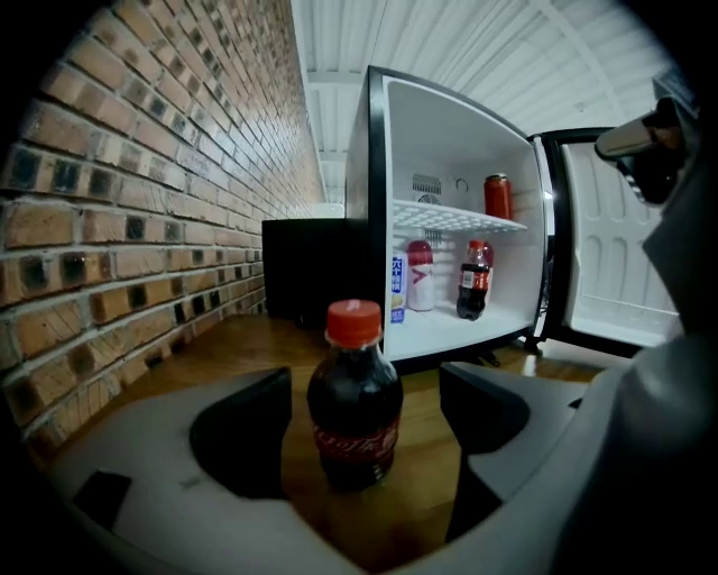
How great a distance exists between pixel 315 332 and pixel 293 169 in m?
1.256

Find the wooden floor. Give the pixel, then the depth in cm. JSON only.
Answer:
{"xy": [224, 349], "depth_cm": 28.3}

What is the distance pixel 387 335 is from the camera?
0.213 metres

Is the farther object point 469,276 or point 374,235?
point 469,276

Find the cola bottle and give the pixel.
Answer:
(353, 392)

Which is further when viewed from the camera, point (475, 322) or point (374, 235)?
point (475, 322)

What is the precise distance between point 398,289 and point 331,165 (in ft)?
10.572

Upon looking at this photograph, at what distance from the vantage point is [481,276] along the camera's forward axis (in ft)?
0.920

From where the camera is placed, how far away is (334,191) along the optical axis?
138.70 inches

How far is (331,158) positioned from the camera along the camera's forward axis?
2.412 metres

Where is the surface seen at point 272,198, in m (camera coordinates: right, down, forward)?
(-0.468, -0.463, 0.774)

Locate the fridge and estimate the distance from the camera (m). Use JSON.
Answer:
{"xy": [375, 201], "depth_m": 0.182}

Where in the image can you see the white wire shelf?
[449, 216]

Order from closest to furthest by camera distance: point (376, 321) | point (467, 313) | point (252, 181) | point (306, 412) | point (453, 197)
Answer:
point (376, 321) < point (306, 412) < point (467, 313) < point (453, 197) < point (252, 181)

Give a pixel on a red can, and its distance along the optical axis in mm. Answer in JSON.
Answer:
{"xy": [499, 197], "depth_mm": 282}

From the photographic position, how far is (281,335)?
371 mm

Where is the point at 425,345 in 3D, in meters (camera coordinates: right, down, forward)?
(0.097, 0.089, 0.237)

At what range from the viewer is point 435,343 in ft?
0.794

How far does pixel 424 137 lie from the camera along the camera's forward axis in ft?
0.906

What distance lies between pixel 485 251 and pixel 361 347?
1.278 ft

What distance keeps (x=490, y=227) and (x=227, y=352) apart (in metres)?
0.612

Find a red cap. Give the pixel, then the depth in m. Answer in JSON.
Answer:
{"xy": [420, 252], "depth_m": 0.351}

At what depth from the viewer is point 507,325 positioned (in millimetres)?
279
